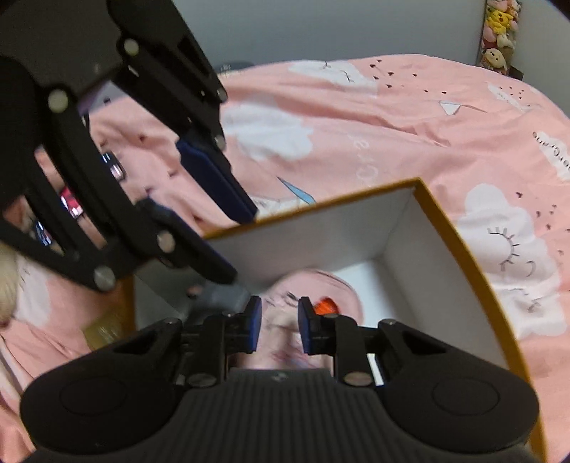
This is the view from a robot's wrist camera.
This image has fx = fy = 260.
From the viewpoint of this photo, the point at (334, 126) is 31.2 cm away.
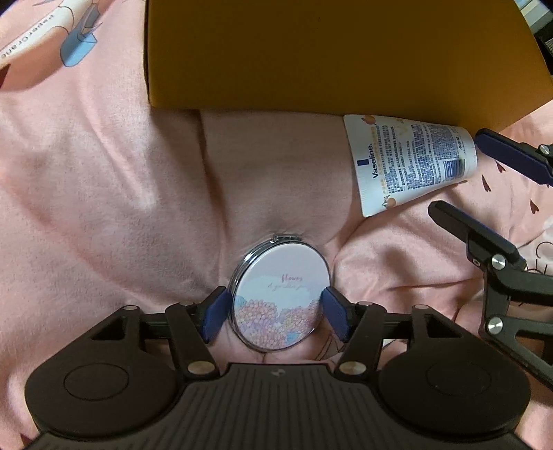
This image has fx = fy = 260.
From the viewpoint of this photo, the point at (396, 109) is 12.5 cm away.
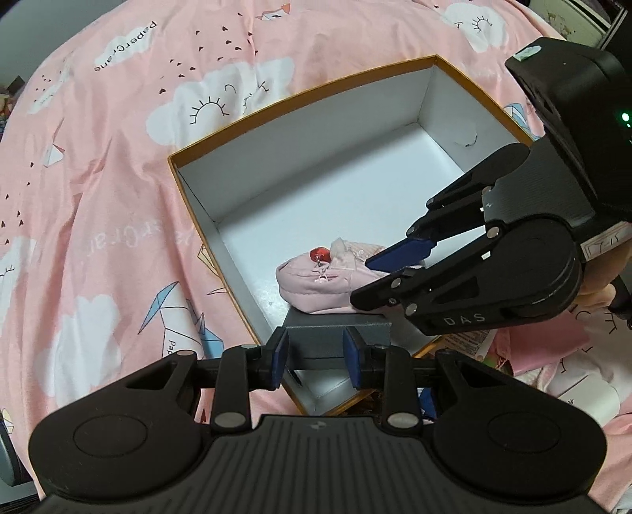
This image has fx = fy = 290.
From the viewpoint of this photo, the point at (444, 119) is 30.2 cm away.
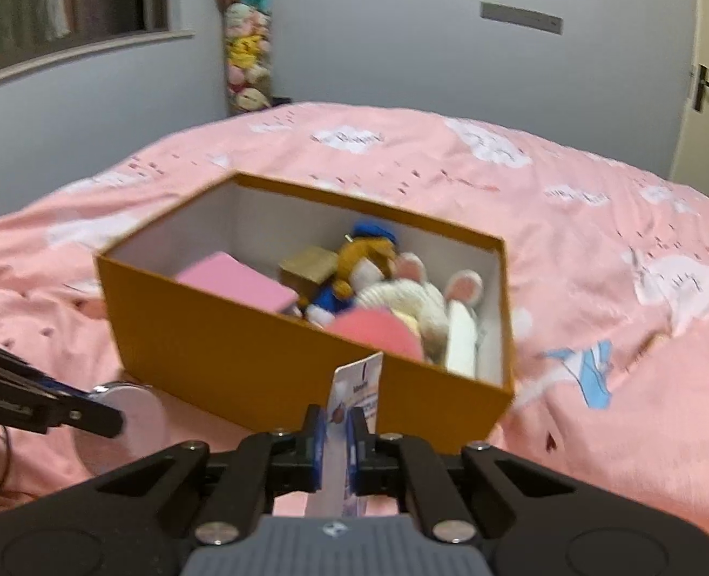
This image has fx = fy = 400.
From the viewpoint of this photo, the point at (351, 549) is 5.0 cm away.
